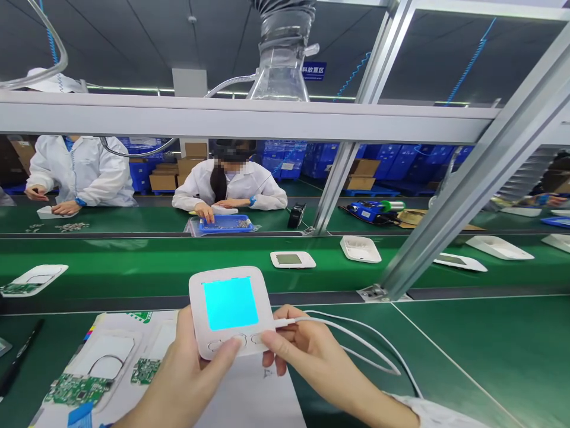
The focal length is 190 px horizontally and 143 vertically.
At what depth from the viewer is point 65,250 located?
0.967 metres

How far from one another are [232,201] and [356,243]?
59.0 cm

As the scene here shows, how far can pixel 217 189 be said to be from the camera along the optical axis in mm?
938

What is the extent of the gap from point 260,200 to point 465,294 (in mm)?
760

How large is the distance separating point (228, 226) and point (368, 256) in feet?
1.682

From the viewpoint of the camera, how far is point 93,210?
805mm

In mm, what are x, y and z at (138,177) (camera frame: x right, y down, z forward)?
(-2509, -851, 2754)

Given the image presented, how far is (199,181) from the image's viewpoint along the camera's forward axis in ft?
2.985

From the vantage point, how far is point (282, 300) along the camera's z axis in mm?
495

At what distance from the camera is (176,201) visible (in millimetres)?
824

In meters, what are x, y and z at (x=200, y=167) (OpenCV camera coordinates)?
(-0.424, -0.315, 0.882)

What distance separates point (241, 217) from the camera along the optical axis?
33.77 inches

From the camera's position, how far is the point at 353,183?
4.365 meters

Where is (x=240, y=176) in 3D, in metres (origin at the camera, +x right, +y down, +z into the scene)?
(-0.230, -0.257, 0.956)

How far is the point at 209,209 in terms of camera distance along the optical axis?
29.27 inches

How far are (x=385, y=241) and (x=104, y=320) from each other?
1.236m
